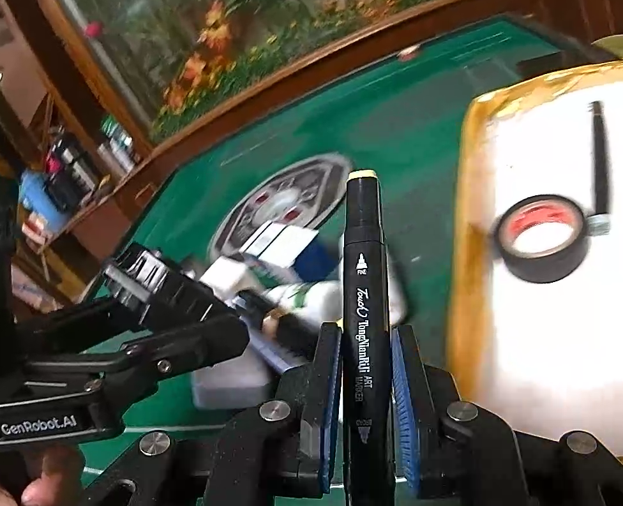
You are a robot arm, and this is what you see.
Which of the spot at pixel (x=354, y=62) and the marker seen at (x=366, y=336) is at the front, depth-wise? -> marker seen at (x=366, y=336)
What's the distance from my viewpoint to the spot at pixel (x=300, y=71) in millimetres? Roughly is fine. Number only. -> 1318
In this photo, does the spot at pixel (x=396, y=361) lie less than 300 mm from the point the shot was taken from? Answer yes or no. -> Yes.
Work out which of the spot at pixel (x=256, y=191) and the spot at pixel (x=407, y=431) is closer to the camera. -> spot at pixel (x=407, y=431)
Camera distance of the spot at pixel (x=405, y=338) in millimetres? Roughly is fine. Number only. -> 108
